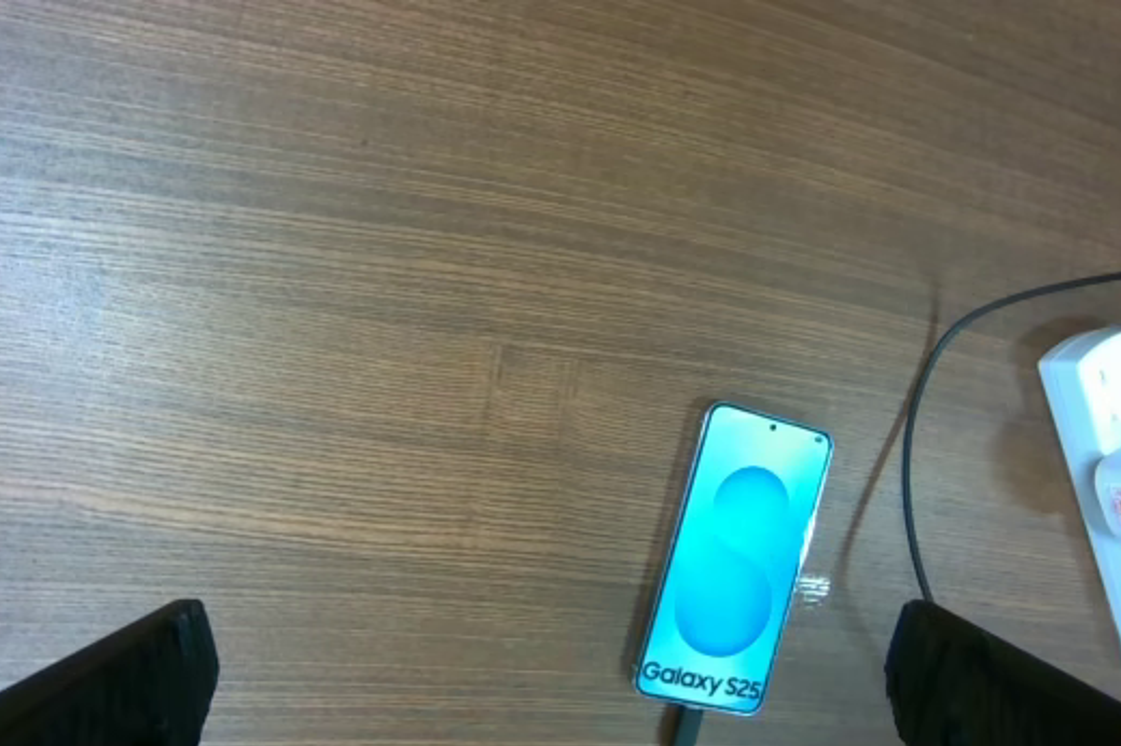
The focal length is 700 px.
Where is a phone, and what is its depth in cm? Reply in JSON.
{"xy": [753, 494], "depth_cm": 34.1}
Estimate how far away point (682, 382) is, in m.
0.340
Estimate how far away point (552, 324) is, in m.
0.324
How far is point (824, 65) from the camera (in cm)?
35.2
